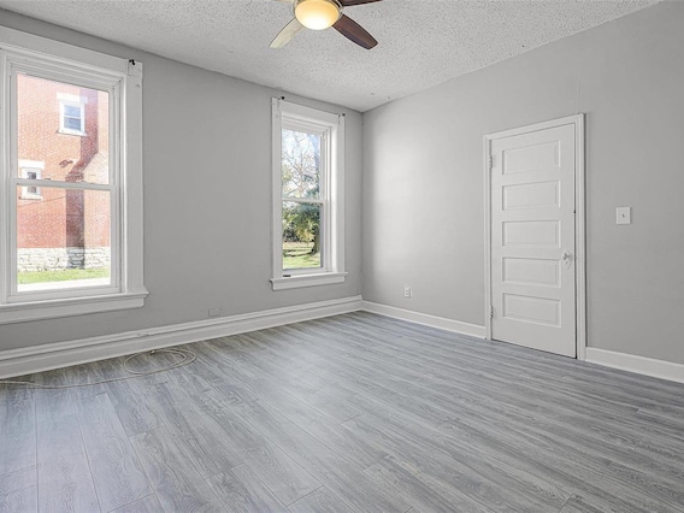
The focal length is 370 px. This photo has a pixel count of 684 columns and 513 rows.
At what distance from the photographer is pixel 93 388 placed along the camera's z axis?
2.59m

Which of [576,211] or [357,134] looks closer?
[576,211]

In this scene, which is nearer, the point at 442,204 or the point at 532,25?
the point at 532,25

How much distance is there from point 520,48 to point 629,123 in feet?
3.85

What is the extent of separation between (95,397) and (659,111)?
4.51 metres

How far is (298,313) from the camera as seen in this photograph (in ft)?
15.2

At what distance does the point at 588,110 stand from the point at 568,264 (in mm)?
1306

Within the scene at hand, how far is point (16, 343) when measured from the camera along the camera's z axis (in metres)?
2.84

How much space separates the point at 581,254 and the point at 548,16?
1932 mm

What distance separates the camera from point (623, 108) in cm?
300

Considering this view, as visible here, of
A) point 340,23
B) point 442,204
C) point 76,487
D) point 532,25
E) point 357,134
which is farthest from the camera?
point 357,134

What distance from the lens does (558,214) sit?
3.36 meters

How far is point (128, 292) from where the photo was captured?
336cm

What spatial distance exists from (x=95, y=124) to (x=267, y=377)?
2708mm

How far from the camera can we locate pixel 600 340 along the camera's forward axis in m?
3.14

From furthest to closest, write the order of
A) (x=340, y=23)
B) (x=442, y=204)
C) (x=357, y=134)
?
(x=357, y=134)
(x=442, y=204)
(x=340, y=23)

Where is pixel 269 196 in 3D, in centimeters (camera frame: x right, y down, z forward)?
(-86, -70, 434)

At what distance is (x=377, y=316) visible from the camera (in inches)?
195

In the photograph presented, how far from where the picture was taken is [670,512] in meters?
1.48

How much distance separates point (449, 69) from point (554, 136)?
129cm

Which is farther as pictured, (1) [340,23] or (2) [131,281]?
(2) [131,281]

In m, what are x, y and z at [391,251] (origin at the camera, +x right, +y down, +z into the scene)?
(0.65, -0.07, 4.93)

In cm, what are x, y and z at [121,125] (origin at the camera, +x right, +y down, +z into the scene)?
(-203, -120, 337)
